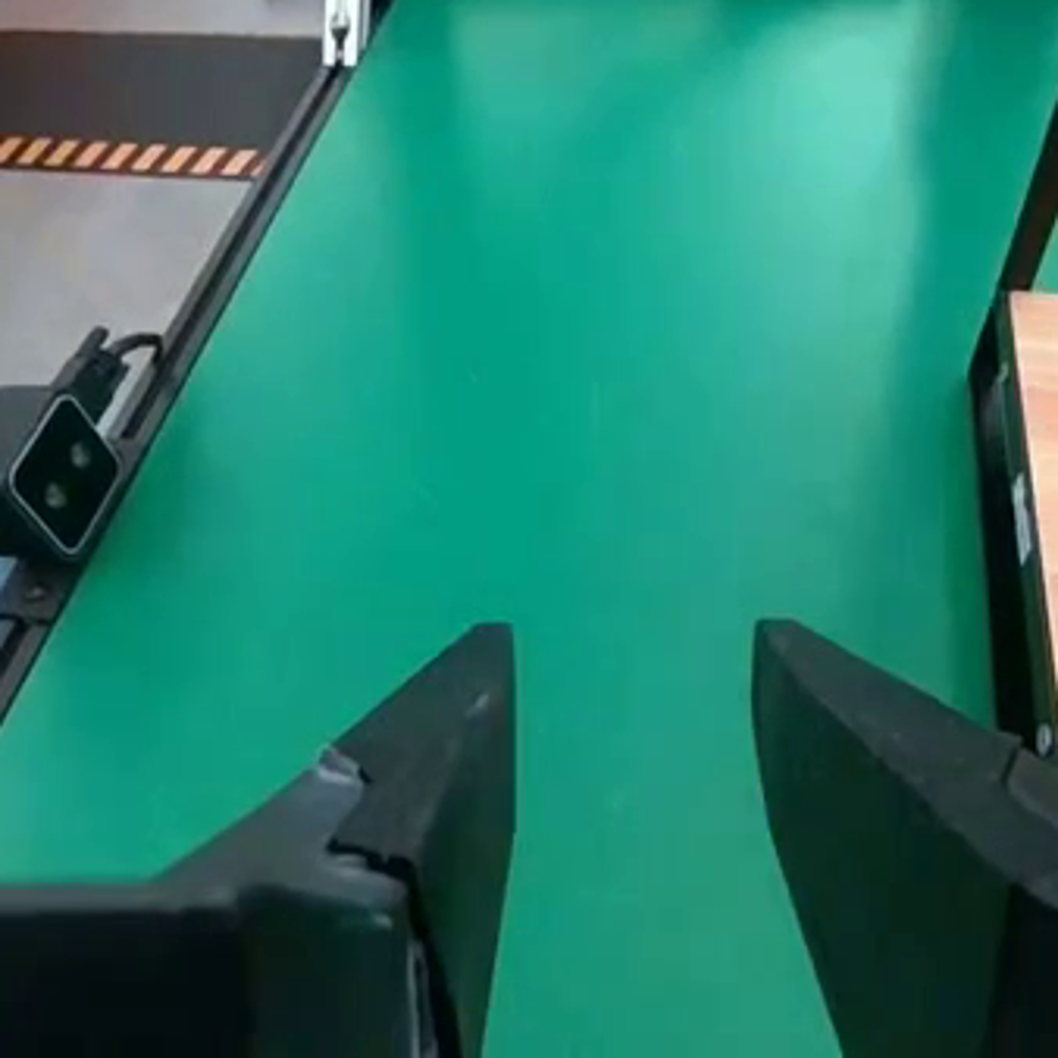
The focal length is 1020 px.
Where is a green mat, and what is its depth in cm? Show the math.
Location: (696, 339)
Edge pixels: (217, 338), (977, 581)
Size in the image = √((977 - 217)² + (581 - 338)²) = 798 px
Real size ≈ 32.0 cm
Depth = focal length × real size / size in the image = 1020 × 32.0 / 798 = 40.9 cm
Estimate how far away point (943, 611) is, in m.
0.324
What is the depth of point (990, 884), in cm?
6.1
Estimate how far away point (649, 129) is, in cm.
51.2
